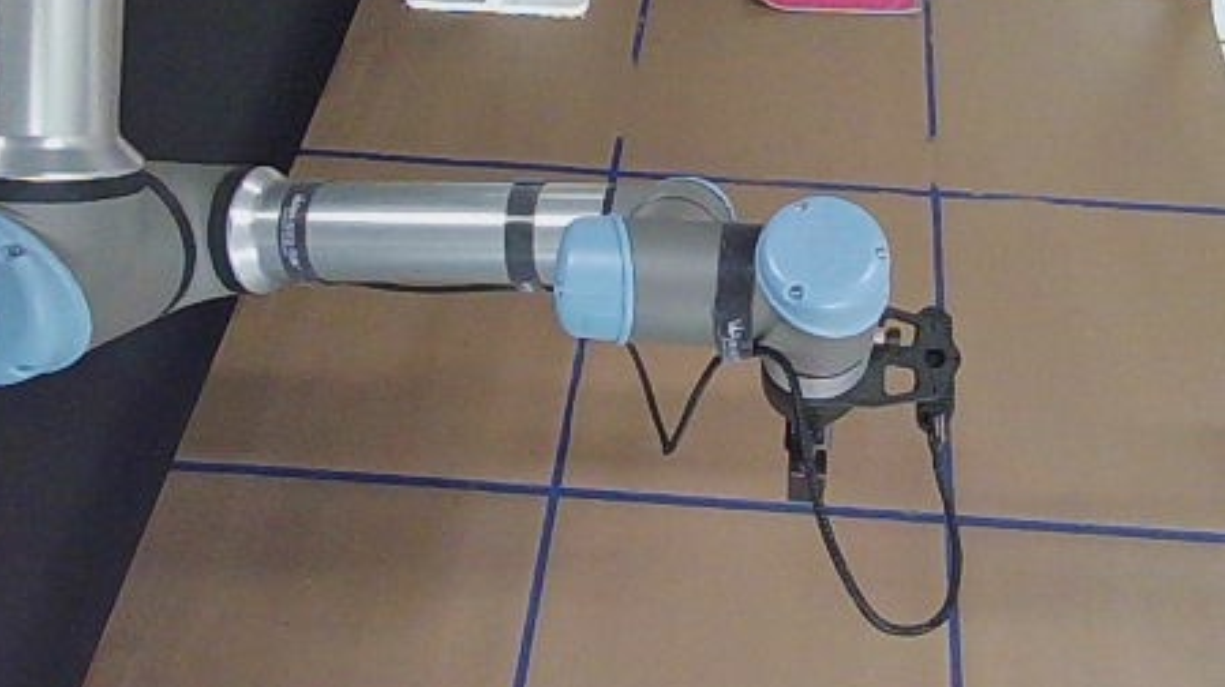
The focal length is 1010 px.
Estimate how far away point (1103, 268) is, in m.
1.17
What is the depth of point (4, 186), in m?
0.56
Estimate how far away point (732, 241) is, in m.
0.58
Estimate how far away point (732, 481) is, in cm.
102.7
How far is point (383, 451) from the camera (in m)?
1.05
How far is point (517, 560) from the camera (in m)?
0.98
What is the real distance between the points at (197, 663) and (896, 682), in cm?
64.3
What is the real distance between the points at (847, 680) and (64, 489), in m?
0.80
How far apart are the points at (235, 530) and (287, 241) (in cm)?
44.8
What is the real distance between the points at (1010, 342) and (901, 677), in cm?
37.5
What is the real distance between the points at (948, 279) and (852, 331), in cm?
61.7
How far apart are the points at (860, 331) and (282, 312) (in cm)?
81.1
